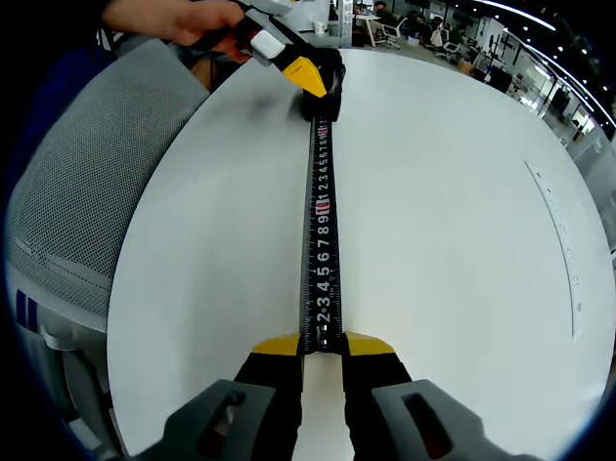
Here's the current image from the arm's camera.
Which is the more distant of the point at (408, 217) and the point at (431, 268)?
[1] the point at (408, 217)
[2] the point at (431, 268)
[1]
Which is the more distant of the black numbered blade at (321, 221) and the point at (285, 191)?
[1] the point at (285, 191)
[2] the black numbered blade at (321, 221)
[1]
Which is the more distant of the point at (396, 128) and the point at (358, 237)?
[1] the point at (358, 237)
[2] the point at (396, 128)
[2]
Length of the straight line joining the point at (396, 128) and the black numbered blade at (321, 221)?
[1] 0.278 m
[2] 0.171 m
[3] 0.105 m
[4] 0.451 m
[2]
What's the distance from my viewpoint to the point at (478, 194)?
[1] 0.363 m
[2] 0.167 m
[2]
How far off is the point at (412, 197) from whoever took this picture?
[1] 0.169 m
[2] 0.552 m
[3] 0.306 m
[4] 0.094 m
[1]
